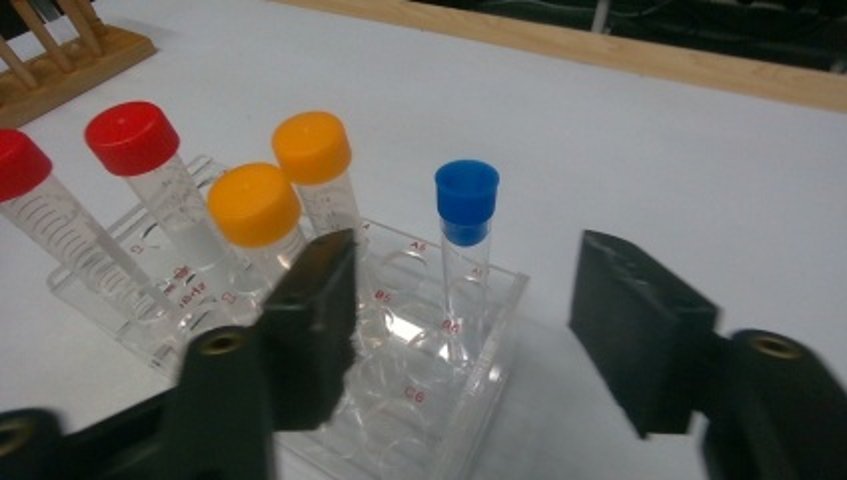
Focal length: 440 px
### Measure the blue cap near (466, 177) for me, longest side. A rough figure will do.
0.02 meters.

